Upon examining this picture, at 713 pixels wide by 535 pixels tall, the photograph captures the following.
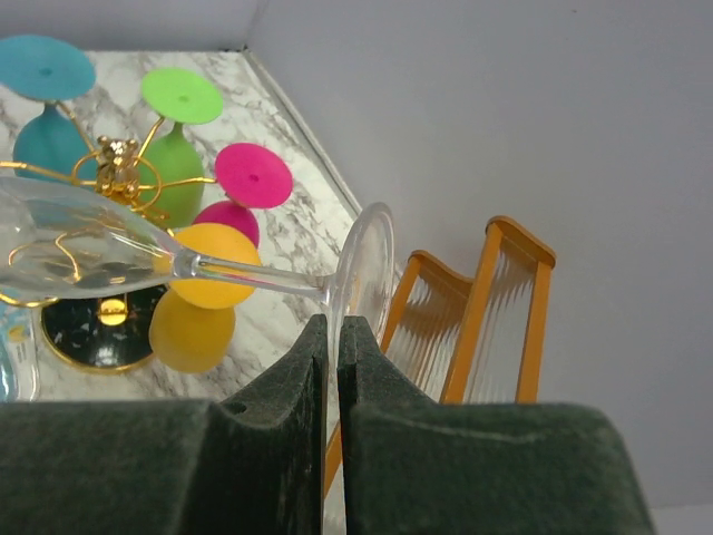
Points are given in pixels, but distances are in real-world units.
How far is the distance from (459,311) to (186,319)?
458mm

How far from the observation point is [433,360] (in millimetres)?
781

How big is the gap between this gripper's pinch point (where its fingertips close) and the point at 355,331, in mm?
24

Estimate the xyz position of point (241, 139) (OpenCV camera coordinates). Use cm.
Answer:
(-22.9, -25.2, 85.2)

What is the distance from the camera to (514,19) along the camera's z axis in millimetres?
592

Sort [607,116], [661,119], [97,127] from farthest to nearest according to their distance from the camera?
[97,127] → [607,116] → [661,119]

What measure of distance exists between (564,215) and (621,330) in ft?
0.593

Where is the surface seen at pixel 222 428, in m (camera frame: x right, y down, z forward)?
(-0.011, 0.012, 0.034)

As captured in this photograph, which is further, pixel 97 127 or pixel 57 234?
pixel 97 127

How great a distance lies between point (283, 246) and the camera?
77.2 centimetres

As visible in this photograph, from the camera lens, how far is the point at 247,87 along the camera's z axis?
93.7 cm

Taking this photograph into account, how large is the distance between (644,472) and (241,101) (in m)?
0.969

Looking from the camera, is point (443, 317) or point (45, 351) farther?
point (443, 317)

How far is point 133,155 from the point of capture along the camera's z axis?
0.346 metres

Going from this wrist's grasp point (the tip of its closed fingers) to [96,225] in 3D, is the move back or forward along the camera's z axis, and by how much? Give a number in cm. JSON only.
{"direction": "forward", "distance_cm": 3.6}

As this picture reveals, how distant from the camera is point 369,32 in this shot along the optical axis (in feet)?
2.532

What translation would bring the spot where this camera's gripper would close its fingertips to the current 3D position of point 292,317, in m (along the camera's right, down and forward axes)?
(-0.100, 0.059, 0.561)

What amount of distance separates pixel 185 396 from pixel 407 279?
34.5 centimetres

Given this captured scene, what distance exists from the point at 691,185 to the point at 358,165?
1.834ft

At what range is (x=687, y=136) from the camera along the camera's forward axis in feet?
1.632

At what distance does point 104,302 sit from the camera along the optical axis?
56.8 centimetres

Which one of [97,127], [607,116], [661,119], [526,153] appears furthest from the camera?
[97,127]

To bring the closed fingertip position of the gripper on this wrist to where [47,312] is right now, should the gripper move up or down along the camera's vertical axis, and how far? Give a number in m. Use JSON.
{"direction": "down", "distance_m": 0.035}

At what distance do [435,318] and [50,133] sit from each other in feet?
1.903

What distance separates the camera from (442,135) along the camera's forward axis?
0.728 metres

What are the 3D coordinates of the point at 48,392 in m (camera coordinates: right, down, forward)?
(-0.364, 0.145, 0.509)

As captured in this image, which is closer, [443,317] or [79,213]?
[79,213]
